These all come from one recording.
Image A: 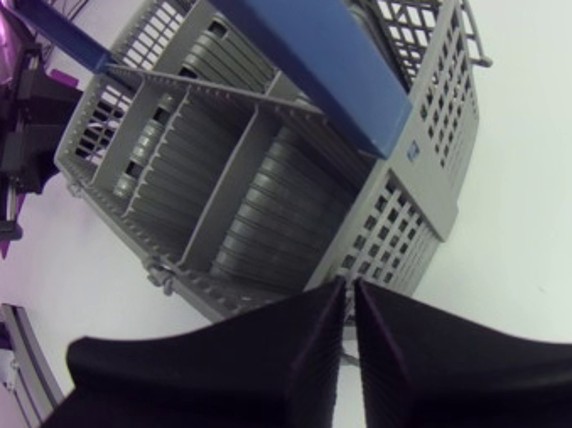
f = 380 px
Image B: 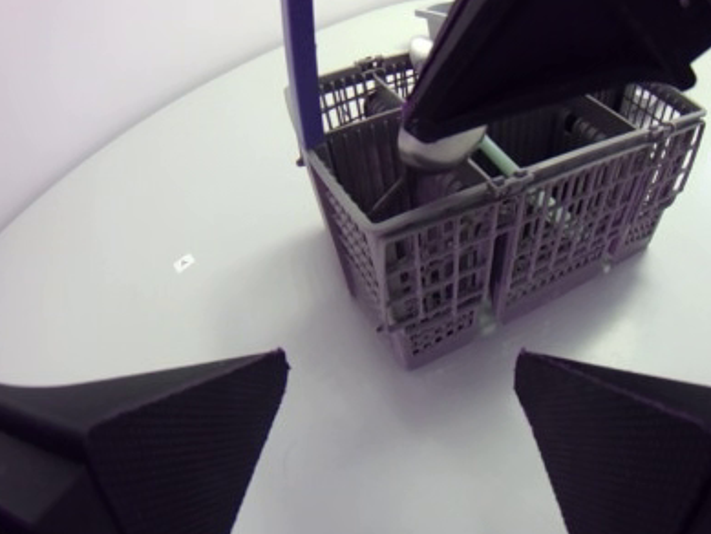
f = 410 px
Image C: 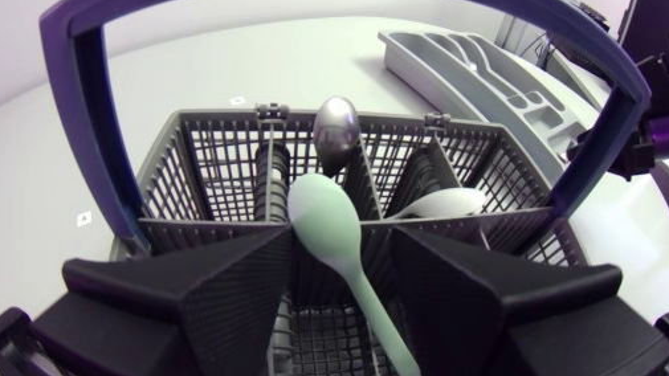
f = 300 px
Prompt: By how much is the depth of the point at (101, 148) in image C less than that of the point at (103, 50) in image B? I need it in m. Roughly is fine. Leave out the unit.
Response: 0.39

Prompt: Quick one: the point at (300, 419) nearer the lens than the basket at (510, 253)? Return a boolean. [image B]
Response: False

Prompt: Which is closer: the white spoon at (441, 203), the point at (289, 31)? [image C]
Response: white spoon at (441, 203)

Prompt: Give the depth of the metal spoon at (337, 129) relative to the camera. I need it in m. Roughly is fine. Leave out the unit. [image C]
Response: 0.16

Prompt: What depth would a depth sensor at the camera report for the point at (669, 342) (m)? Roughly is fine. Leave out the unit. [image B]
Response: 0.20

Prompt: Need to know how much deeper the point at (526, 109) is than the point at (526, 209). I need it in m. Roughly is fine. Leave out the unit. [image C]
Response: 0.23

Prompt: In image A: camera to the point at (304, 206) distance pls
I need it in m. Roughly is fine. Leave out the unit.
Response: 0.19

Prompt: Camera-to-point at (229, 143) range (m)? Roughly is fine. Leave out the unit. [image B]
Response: 0.45

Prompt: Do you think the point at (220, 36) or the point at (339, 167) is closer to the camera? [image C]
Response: point at (339, 167)

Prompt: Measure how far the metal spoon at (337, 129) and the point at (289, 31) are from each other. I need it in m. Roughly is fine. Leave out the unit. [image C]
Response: 0.46

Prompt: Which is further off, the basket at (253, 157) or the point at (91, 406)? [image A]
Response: basket at (253, 157)

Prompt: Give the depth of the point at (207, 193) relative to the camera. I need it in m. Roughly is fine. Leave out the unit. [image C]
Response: 0.21

